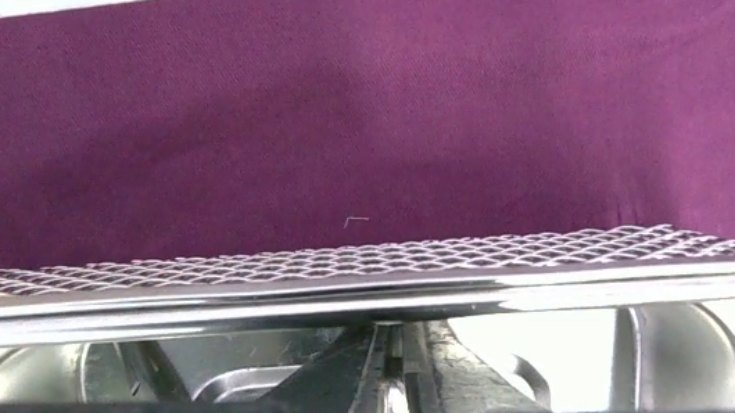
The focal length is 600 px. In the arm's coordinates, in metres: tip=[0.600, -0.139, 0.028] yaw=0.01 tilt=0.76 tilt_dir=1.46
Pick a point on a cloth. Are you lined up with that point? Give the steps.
Cloth: at (721, 82)
Spot straight below the gripper: (400, 297)
Error right in the image ≈ 0.086 m
Error up in the image ≈ 0.058 m
Image right, in the arm's axes = (cos(yaw), sin(yaw)) = (cos(0.01), sin(0.01)) = (1.000, 0.010)
Image up, in the arm's axes = (-sin(yaw), cos(yaw)) = (-0.010, 1.000)
Move = error right × image right + error up × image up = 0.086 × (1.000, 0.010) + 0.058 × (-0.010, 1.000) = (0.085, 0.059) m
New position = tip + move = (0.600, -0.139) + (0.085, 0.059) = (0.685, -0.080) m
Distance to move = √(0.085² + 0.059²) = 0.103 m
Lined up (within 0.02 m)? 0.103 ≥ 0.02, so no
